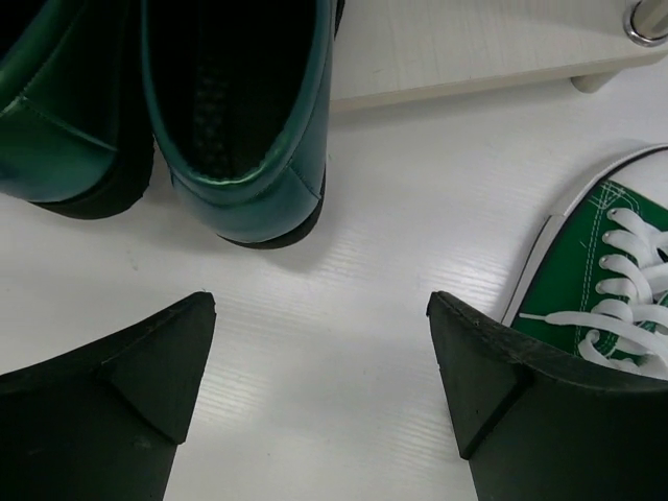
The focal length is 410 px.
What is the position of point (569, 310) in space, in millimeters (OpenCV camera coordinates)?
(146, 34, 255)

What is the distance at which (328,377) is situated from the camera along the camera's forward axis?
301 mm

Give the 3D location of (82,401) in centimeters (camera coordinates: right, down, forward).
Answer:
(-4.7, 2.7, 7.5)

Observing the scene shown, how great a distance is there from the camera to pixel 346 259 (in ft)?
1.011

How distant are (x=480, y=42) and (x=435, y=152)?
0.083 metres

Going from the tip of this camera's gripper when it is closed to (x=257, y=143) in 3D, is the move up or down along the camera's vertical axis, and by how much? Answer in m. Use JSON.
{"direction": "up", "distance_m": 0.075}

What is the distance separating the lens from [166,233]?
31.5 cm

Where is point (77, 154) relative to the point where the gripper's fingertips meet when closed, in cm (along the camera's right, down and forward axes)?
(-11.6, -6.4, 4.0)

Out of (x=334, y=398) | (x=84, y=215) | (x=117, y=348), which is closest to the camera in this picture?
(x=117, y=348)

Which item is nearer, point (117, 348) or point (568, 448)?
point (568, 448)

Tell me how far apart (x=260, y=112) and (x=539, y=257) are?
207mm

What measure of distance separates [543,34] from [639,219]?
128 mm

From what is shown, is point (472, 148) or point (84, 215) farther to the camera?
point (472, 148)

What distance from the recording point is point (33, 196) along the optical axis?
0.643ft

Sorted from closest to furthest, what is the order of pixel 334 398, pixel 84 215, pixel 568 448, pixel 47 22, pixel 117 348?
pixel 568 448
pixel 117 348
pixel 47 22
pixel 84 215
pixel 334 398

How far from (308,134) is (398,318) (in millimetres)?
176

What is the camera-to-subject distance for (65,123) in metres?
0.178

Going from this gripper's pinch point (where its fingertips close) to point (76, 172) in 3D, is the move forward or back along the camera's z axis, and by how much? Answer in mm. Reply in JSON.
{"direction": "forward", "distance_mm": 45}

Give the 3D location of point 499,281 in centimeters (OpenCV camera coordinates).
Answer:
(12.1, 1.8, 30.3)

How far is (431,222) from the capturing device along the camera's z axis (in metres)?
0.308

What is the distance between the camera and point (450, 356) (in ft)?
0.417

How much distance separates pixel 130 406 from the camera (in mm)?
91

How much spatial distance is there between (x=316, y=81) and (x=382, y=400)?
0.225m

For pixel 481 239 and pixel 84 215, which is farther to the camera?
pixel 481 239

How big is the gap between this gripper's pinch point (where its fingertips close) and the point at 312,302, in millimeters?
158

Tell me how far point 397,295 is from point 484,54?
0.170 meters

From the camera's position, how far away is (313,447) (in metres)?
0.297
